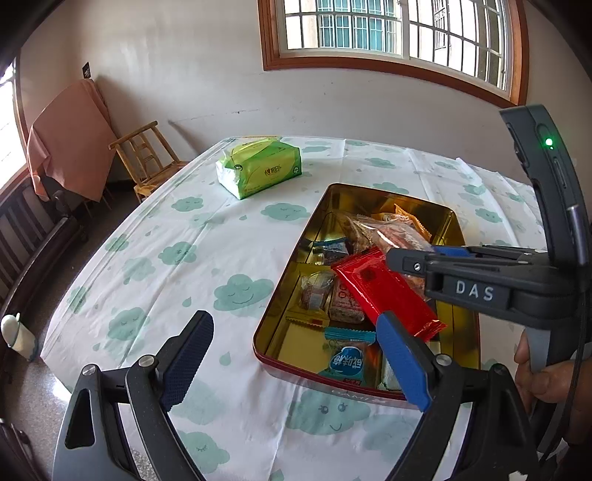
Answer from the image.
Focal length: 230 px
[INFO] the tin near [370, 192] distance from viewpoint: 281 mm
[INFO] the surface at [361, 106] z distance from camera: 988 mm
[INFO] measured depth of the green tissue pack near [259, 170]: 356 mm
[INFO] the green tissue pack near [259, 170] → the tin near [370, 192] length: 183 mm
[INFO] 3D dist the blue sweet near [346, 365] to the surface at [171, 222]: 334 mm
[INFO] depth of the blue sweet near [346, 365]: 154 mm
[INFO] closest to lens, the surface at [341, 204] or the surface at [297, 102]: the surface at [341, 204]
